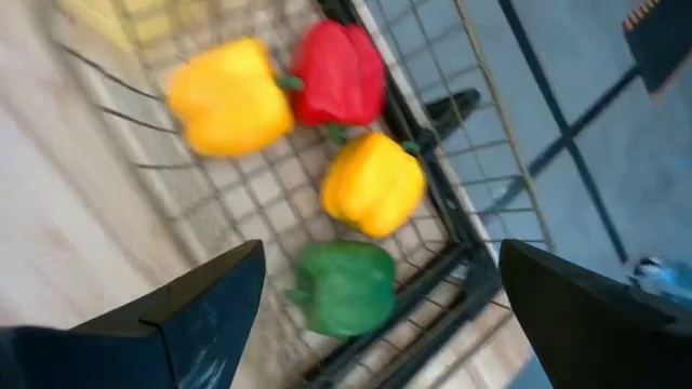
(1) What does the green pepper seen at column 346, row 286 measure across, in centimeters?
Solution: 8.1
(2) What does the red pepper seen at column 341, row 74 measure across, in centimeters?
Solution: 7.3
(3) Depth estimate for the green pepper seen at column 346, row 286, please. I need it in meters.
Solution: 0.256
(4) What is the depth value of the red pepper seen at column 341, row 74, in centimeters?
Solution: 25.6
